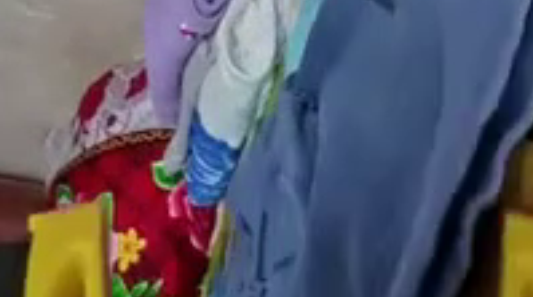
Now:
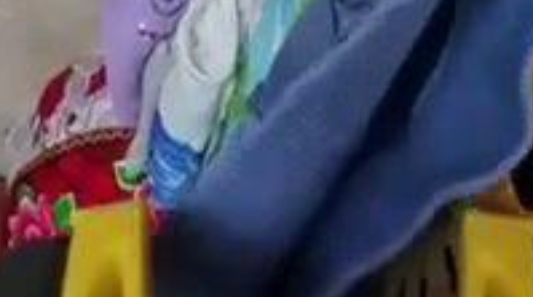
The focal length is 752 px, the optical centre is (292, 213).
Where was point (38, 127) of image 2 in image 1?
[78, 129]
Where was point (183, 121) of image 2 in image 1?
[221, 119]
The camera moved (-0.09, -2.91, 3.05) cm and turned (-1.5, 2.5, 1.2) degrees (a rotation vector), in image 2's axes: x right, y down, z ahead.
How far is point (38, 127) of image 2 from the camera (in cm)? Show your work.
In image 1: (78, 129)
Lens distortion: too large to triangulate
Depth by eye ≈ 145.6 cm
